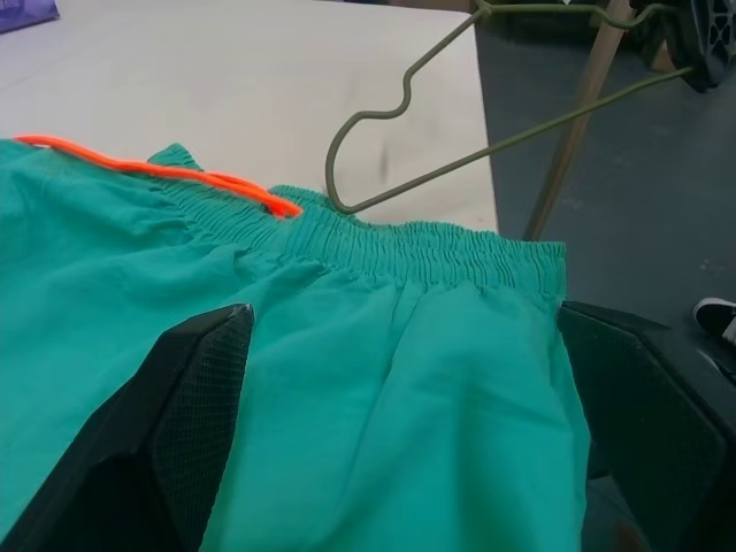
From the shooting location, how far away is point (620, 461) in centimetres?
7.8

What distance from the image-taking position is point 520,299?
6.25 inches

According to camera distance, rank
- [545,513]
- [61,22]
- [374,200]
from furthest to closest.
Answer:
[61,22] → [374,200] → [545,513]

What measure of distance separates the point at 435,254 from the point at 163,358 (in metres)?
0.130

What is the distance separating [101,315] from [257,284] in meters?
0.057

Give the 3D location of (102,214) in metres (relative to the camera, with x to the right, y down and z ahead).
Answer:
(-0.111, -0.027, 0.193)

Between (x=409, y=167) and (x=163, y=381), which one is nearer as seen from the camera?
(x=163, y=381)

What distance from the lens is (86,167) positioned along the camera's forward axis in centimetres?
22.2

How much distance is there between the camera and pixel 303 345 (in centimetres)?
14.1

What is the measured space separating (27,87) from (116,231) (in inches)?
9.04

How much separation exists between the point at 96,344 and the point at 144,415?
11.4 cm

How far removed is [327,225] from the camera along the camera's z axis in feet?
0.648

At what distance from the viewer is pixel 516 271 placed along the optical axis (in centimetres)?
17.5

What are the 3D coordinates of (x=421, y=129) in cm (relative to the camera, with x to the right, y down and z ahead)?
(3.7, -9.8, 30.0)

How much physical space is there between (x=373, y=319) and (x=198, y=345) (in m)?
0.084

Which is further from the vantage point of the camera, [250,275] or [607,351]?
[250,275]

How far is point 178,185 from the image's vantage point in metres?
0.216

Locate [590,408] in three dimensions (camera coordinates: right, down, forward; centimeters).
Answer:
(4.4, 2.6, 8.9)

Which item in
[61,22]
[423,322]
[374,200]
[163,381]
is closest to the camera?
[163,381]

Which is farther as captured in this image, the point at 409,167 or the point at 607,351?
the point at 409,167

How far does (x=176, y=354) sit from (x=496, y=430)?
79 mm

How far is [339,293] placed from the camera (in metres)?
0.168

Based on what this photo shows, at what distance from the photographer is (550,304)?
0.536 feet
